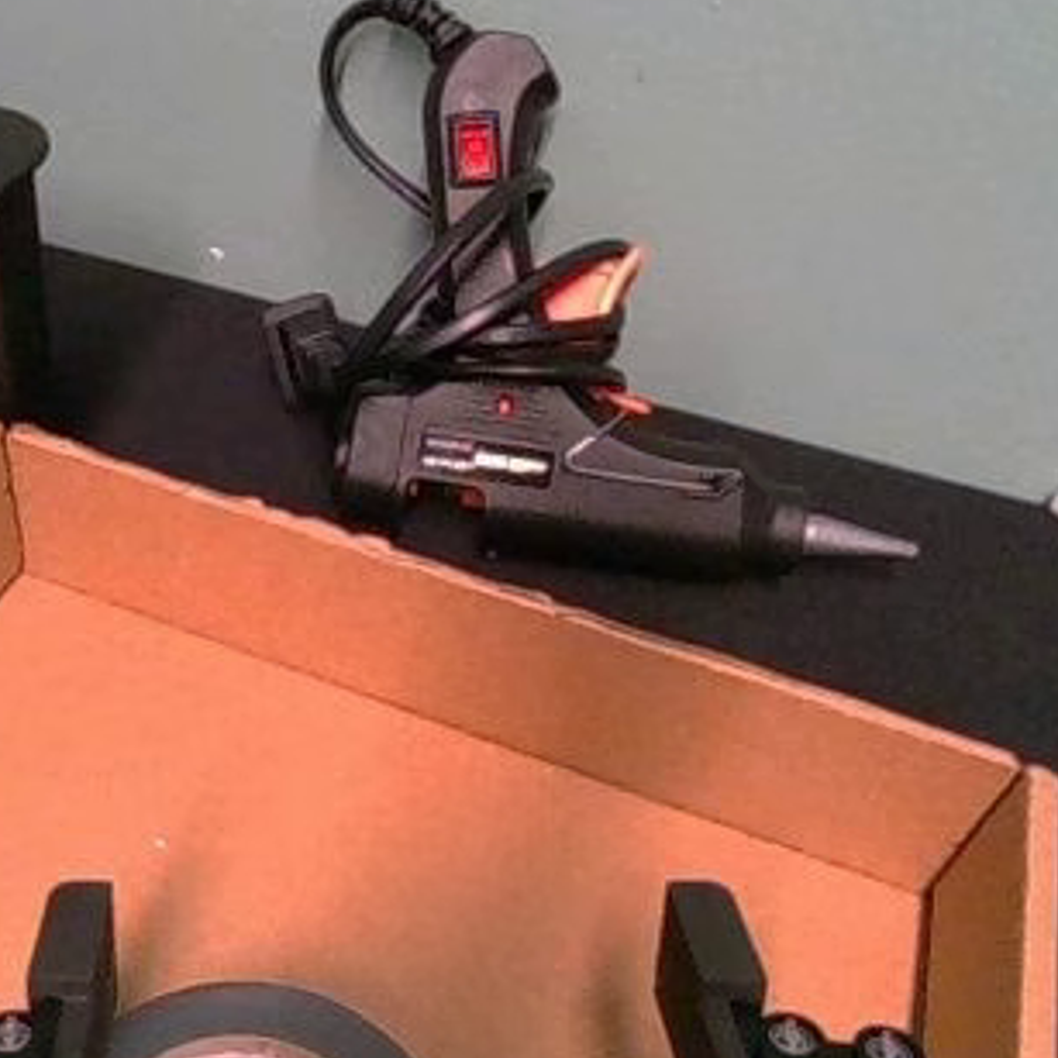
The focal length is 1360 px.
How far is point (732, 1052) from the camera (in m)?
0.159
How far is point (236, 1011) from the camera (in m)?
0.192
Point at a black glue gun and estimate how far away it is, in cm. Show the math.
Position in the image: (560, 484)
Opposite edges: (339, 501), (636, 277)
Span in the image = √((636 - 339)² + (501 - 277)²) = 372 px
True span ≈ 8.1 cm
Distance = focal length · true span / span in the image = 1360 · 8.1 / 372 = 29.6 cm
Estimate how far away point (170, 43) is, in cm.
33.2
